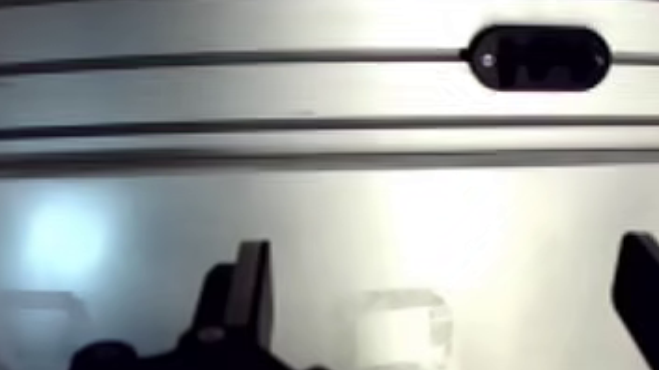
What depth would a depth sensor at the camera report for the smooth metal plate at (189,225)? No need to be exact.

518 millimeters

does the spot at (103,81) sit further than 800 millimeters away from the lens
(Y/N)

N

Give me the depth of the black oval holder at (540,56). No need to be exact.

470 millimeters

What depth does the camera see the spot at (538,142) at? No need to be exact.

516 millimeters

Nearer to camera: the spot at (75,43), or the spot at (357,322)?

The spot at (75,43)

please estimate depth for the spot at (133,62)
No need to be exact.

473 millimeters

